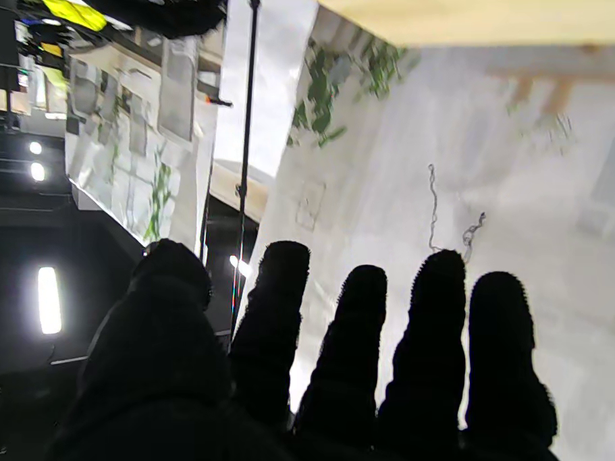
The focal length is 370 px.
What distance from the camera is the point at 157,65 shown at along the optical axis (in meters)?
1.894

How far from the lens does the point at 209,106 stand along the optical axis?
4.999 ft

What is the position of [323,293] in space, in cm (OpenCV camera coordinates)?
(4.0, 16.1, 93.2)

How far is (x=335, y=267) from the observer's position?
35.88 inches

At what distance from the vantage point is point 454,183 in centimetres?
68.8

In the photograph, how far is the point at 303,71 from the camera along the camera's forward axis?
106.9 cm

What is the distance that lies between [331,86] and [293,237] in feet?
1.364

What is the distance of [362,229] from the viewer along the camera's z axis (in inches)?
33.59

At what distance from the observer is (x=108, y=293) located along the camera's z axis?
402.5 centimetres

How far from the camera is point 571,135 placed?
1.850 feet

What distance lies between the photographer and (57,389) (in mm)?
3166

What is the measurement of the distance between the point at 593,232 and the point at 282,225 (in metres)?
0.750

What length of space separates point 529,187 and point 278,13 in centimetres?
92.8

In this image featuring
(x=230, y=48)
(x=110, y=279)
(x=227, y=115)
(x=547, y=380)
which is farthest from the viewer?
(x=110, y=279)

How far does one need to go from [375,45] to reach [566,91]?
1.451 feet

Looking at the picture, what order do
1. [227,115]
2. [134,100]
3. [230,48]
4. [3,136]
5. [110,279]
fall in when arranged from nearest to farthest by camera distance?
[230,48] < [227,115] < [134,100] < [110,279] < [3,136]

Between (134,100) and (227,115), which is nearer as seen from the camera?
(227,115)

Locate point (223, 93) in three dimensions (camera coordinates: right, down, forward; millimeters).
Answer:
(-334, -541, 1499)

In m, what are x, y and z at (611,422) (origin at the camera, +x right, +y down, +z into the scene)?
(0.437, 0.275, 0.502)

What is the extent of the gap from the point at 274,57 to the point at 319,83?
26.8 cm

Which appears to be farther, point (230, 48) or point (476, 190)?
point (230, 48)

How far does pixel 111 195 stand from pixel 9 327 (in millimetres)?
2199

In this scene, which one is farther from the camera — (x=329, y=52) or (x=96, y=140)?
(x=96, y=140)
